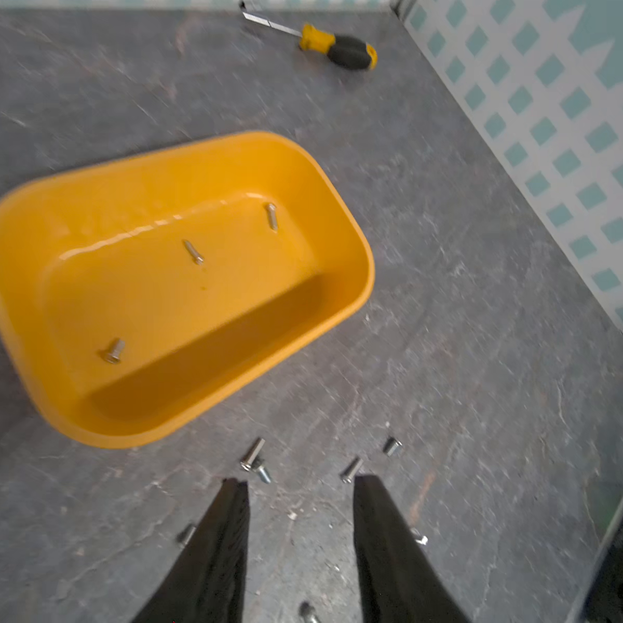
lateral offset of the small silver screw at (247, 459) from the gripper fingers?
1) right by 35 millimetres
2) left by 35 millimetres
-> 2) left by 35 millimetres
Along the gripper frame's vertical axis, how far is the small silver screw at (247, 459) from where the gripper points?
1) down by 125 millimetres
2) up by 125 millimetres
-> 1) down by 125 millimetres
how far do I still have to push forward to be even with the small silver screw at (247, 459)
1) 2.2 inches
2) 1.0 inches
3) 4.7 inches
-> 3) 4.7 inches
